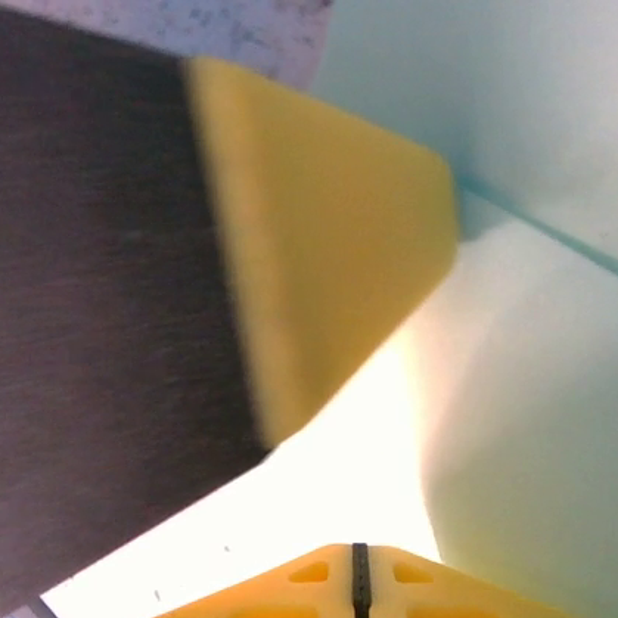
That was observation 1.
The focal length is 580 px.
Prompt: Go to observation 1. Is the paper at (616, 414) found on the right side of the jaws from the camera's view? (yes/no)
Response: yes

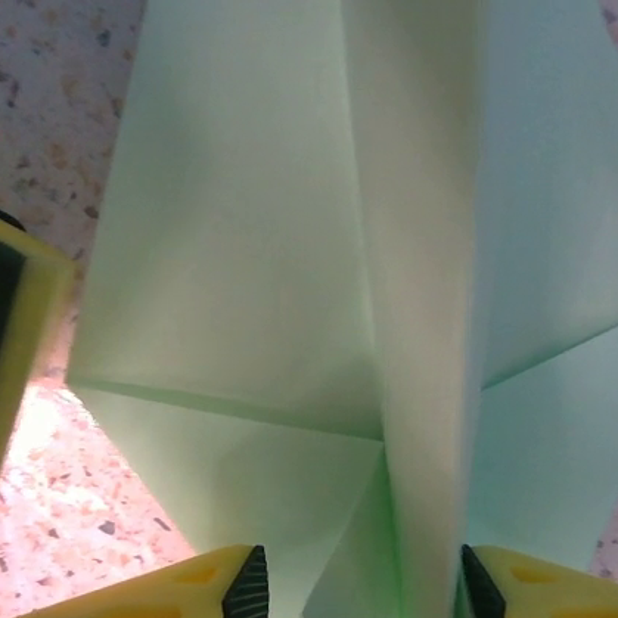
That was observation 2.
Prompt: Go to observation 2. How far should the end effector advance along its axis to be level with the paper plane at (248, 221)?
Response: 3.2 centimetres

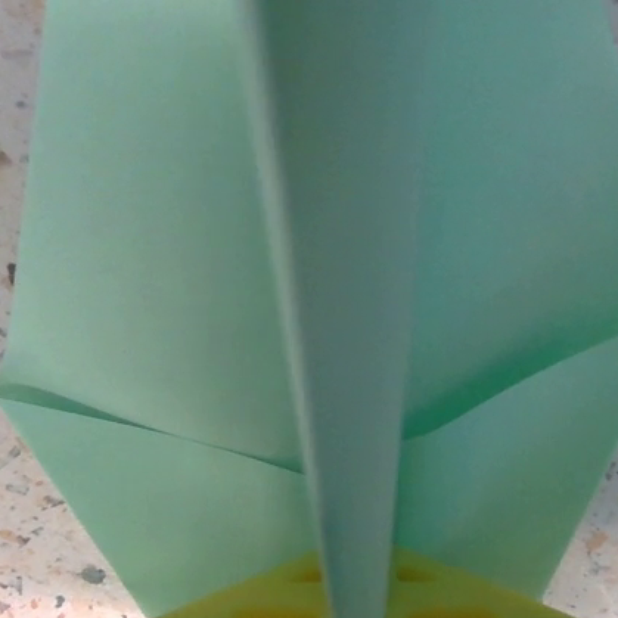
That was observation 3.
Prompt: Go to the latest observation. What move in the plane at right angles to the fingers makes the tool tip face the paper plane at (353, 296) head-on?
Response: 0.1 centimetres to the left, 4.5 centimetres up

